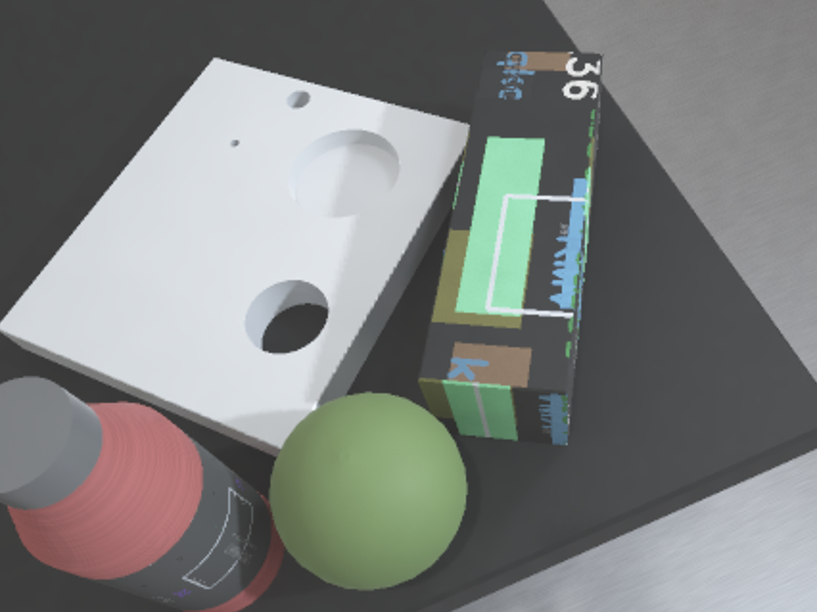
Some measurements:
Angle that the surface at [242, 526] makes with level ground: 90°
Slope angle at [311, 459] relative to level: 20°
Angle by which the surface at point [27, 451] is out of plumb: 90°
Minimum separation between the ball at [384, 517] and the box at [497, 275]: 0.5 centimeters
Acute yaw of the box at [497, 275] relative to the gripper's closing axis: 82°
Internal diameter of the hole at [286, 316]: 3.6 centimeters
